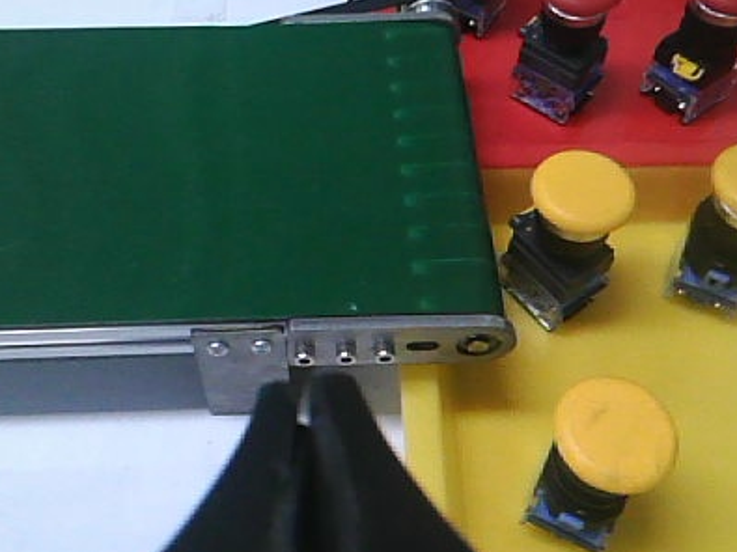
So how far is the surface at column 383, row 129 from the surface at column 73, row 34? Reply in plain English.
=> It comes to 143 mm.
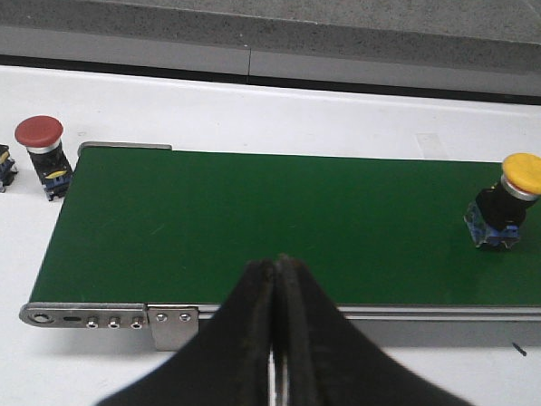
So how far is the surface at column 418, row 243 from the surface at column 265, row 86? Reply in plain English.
=> It comes to 324 mm.
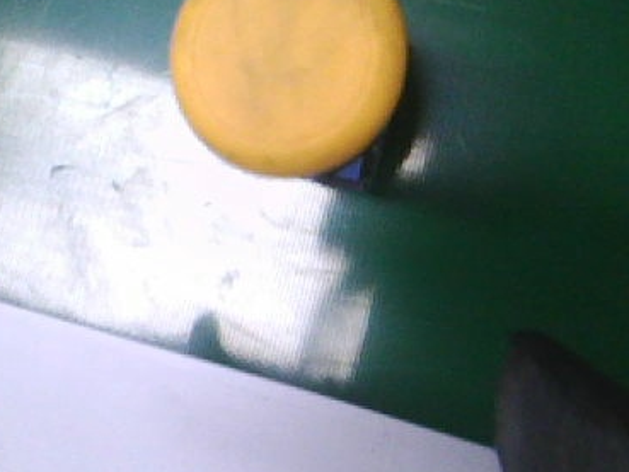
So how far is the surface at column 421, row 169 from the surface at column 138, row 409? Reply in plain English.
=> It comes to 142 mm.
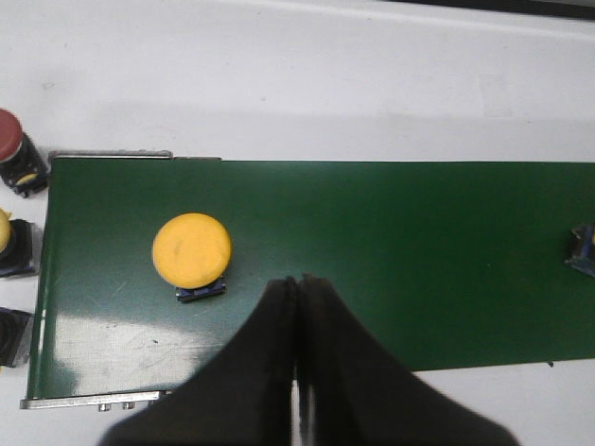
So how far is the surface at column 397, row 155 from the surface at column 84, row 320? Reply in plain English.
=> It comes to 283 mm.
